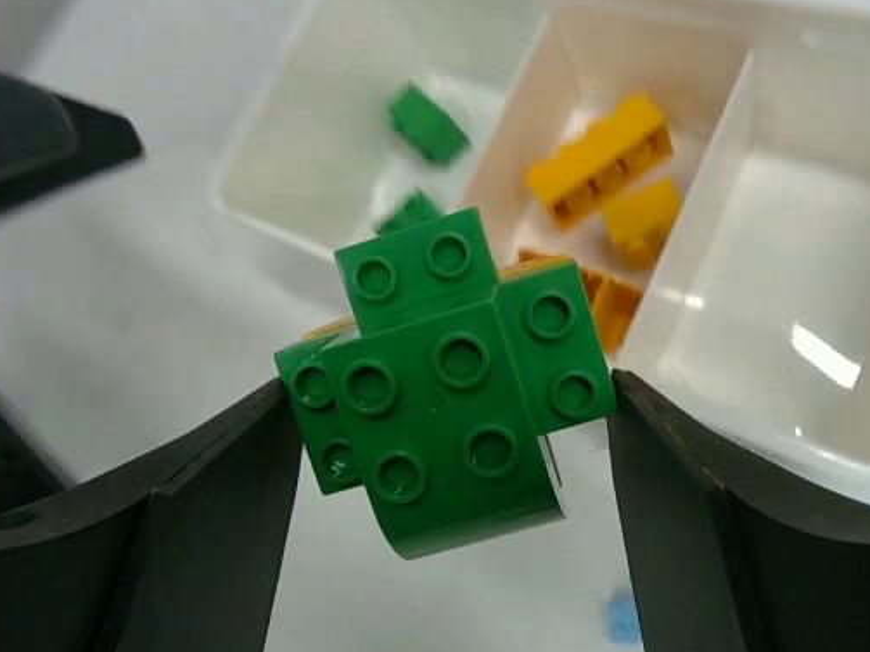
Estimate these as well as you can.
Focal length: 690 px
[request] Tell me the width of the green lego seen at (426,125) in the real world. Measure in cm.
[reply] Somewhere near 2.2 cm.
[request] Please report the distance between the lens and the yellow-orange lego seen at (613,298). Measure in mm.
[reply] Roughly 268 mm from the viewpoint.
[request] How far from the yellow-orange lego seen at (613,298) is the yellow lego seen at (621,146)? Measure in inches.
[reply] They're about 2.7 in apart.
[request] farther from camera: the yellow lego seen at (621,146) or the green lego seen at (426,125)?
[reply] The more distant is the green lego.
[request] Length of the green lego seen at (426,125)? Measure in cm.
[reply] Roughly 4.2 cm at its longest.
